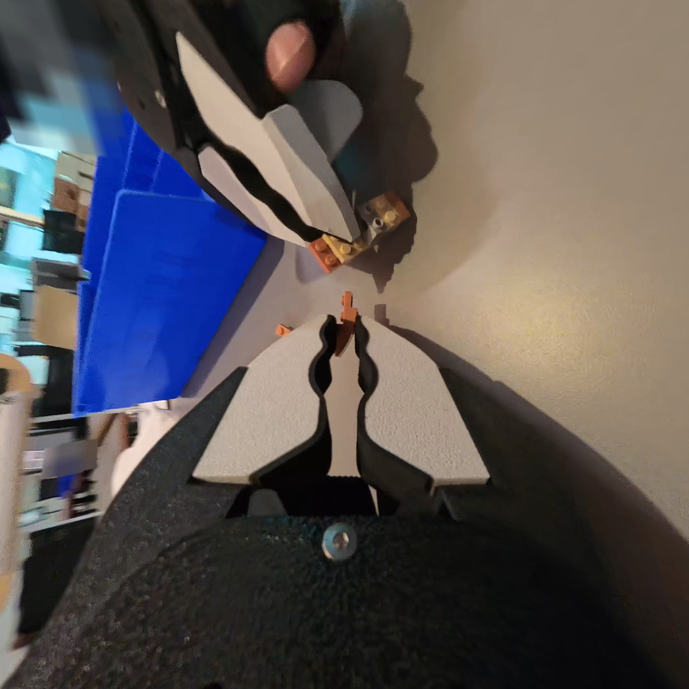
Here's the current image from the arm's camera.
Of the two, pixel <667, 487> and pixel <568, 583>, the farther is pixel <667, 487>.
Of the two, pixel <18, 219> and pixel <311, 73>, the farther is pixel <18, 219>.
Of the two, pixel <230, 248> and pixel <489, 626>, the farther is pixel <230, 248>.
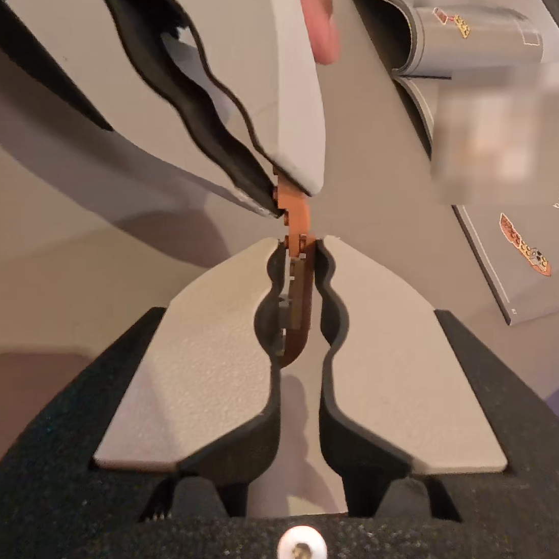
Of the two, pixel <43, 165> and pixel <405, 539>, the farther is pixel <43, 165>.
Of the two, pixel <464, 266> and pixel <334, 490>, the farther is pixel <464, 266>.
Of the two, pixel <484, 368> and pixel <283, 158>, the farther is pixel <283, 158>.
